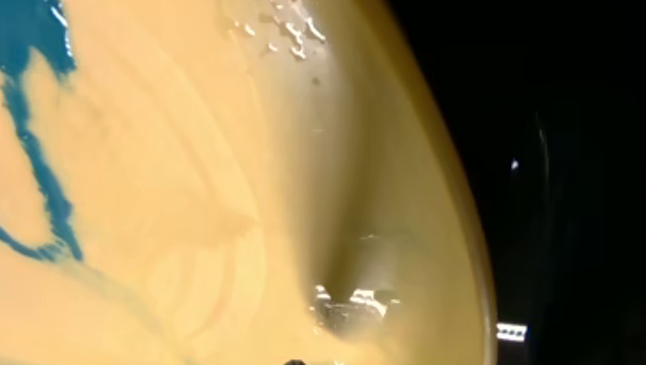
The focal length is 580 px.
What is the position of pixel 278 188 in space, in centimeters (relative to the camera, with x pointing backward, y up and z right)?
(-9.2, -0.1, -0.7)

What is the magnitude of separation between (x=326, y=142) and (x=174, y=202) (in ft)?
0.110

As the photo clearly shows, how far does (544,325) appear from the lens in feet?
0.292

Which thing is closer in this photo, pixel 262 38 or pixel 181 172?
pixel 262 38

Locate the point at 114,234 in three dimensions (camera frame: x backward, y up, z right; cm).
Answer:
(-11.3, -1.0, -3.8)

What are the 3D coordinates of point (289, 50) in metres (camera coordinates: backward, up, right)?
(-0.078, 0.018, -0.004)

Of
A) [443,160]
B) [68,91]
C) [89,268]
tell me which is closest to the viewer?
[443,160]

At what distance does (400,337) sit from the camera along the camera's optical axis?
0.099 metres

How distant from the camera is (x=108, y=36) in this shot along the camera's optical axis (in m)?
0.089

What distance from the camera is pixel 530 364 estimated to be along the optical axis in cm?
9.6

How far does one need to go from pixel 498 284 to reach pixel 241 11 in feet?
0.178

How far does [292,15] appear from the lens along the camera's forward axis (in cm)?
7.5

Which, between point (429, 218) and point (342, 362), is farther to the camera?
point (342, 362)

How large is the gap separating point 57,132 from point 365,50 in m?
0.059

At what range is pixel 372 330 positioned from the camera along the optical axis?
0.100m

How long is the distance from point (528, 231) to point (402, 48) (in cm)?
3.1

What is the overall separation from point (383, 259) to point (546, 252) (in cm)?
2.5

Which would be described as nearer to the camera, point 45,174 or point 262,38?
point 262,38

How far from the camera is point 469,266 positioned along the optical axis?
0.276ft

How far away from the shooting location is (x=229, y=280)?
0.109m

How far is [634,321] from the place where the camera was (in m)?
0.082

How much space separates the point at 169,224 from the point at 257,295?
0.066 feet

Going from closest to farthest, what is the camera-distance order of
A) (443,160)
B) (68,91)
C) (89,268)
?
(443,160) → (68,91) → (89,268)
